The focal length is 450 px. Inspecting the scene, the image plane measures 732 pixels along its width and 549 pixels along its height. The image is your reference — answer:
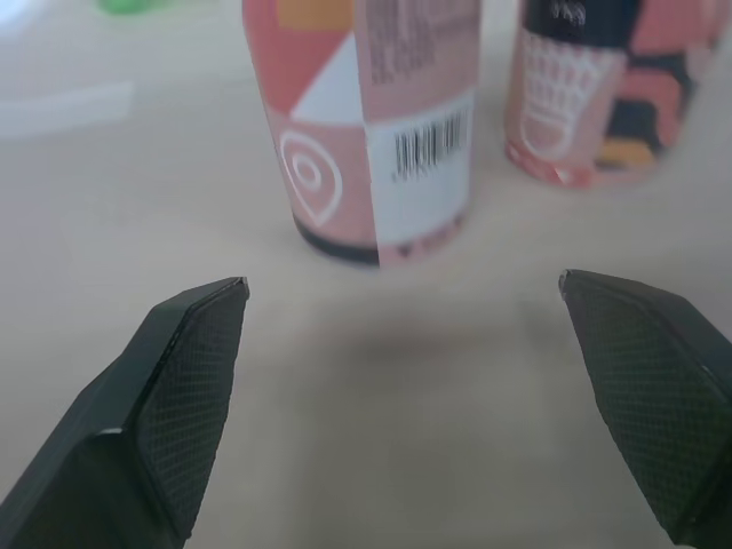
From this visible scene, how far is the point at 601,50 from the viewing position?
0.441ft

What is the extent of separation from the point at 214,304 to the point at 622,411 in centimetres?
7.5

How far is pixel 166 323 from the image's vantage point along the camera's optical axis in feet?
0.23

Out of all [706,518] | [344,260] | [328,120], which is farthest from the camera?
[344,260]

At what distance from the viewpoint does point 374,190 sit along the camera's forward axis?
0.13 metres

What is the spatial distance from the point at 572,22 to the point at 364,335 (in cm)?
11.1

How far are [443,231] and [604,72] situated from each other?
2.76 inches

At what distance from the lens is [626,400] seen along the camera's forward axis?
77 mm

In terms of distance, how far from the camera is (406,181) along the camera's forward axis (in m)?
0.13

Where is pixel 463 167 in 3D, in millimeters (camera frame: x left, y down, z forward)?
(-31, -34, 144)

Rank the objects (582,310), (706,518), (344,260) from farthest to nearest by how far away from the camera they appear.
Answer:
(344,260) > (582,310) > (706,518)

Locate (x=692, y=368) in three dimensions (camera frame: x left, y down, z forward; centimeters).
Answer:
(-4.5, 1.3, 6.2)

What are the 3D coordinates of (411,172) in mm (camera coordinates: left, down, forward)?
(-13, -29, 130)

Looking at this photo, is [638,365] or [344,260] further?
[344,260]

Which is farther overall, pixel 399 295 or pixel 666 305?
pixel 399 295

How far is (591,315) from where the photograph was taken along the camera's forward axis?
9.0 cm

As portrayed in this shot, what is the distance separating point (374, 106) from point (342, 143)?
0.044 feet

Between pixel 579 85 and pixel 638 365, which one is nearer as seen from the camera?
pixel 638 365

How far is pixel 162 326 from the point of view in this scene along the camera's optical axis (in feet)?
0.23

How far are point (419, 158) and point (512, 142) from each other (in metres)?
0.07

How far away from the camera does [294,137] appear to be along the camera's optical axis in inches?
5.02

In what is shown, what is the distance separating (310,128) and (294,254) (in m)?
0.05

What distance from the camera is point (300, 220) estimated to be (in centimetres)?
15.4
